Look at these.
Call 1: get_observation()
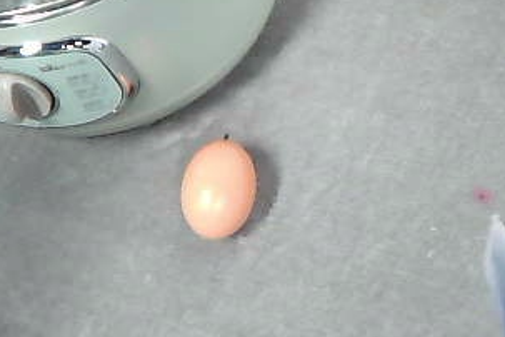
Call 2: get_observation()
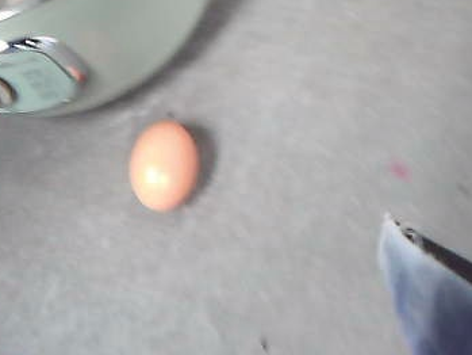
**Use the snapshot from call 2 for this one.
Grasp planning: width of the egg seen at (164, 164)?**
4.6 centimeters

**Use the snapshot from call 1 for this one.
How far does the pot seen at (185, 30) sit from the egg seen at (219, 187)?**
8.9 centimeters

